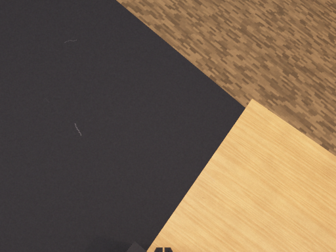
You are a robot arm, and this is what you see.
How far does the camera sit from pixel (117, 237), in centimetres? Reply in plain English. The depth of pixel (117, 237) is 26.1 cm.
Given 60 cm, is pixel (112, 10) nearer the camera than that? Yep.
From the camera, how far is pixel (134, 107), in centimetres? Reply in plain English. Pixel (134, 107) is at a depth of 31.6 cm.
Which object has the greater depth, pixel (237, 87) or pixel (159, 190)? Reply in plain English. Between pixel (159, 190) and pixel (237, 87), the one that lies farther from the camera is pixel (237, 87).
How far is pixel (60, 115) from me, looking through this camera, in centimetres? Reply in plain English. The camera is separated from pixel (60, 115) by 29.9 cm.
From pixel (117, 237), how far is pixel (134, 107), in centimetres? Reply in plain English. Pixel (134, 107) lies at a distance from pixel (117, 237) of about 12.8 cm.
